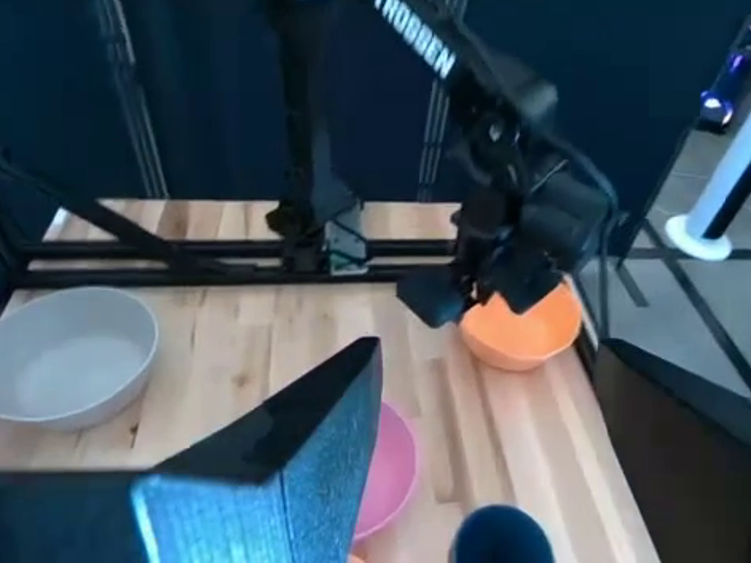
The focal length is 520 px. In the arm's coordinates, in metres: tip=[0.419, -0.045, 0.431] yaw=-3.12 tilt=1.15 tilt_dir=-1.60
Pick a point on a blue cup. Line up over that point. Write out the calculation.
Blue cup: pixel (499, 538)
Spot straight below the gripper: below the image
Gap right in the image: about 0.076 m
Gap up in the image: about 0.087 m
Image right, in the arm's axes = (cos(yaw), sin(yaw)) = (cos(-3.12), sin(-3.12)) = (-1.000, -0.022)
Image up, in the arm's axes = (-sin(yaw), cos(yaw)) = (0.022, -1.000)
Move = gap right * image right + gap up * image up = 0.076 * (-1.000, -0.022) + 0.087 * (0.022, -1.000) = (-0.074, -0.089) m
Target = tip + move = (0.419, -0.045) + (-0.074, -0.089) = (0.345, -0.134) m
Distance to move = sqrt((-0.074)^2 + (-0.089)^2) = 0.116 m
Lined up before moving (within 0.02 m)? 0.116 >= 0.02, so no
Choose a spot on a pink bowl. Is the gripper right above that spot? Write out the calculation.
Pink bowl: pixel (393, 461)
Spot straight below the gripper: below the image
Gap right in the image: about -0.016 m
Gap up in the image: about 0.175 m
Image right, in the arm's axes = (cos(yaw), sin(yaw)) = (cos(-3.12), sin(-3.12)) = (-1.000, -0.022)
Image up, in the arm's axes = (-sin(yaw), cos(yaw)) = (0.022, -1.000)
Move = gap right * image right + gap up * image up = -0.016 * (-1.000, -0.022) + 0.175 * (0.022, -1.000) = (0.020, -0.175) m
Target = tip + move = (0.419, -0.045) + (0.020, -0.175) = (0.439, -0.220) m
Distance to move = sqrt(0.020^2 + (-0.175)^2) = 0.176 m
Lined up (within 0.02 m)? 0.176 >= 0.02, so no
